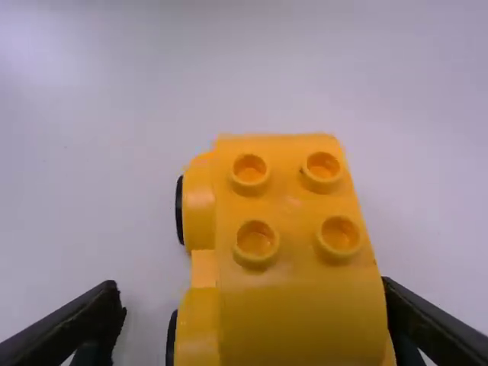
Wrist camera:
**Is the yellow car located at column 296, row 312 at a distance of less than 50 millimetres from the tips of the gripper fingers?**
Yes.

